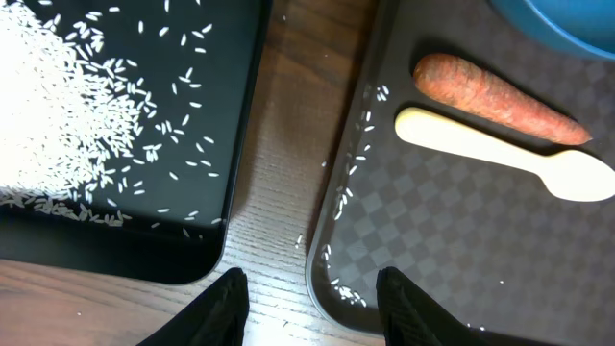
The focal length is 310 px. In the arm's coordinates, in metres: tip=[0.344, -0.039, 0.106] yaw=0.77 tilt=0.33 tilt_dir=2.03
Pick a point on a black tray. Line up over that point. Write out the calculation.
Black tray: pixel (137, 251)
Spot straight below the gripper: (290, 199)
Offset right in the image ≈ -0.094 m
Offset up in the image ≈ -0.028 m
Image right, in the arm's axes = (cos(yaw), sin(yaw)) = (cos(0.77), sin(0.77)) = (0.718, 0.696)
Image up, in the arm's axes = (-sin(yaw), cos(yaw)) = (-0.696, 0.718)
Move = offset right * image right + offset up * image up = -0.094 * (0.718, 0.696) + (-0.028) * (-0.696, 0.718) = (-0.048, -0.086) m
New position = tip + move = (0.344, -0.039) + (-0.048, -0.086) = (0.296, -0.125) m
Distance to move = sqrt((-0.048)^2 + (-0.086)^2) = 0.098 m
Already lined up (within 0.02 m)? 0.098 >= 0.02, so no
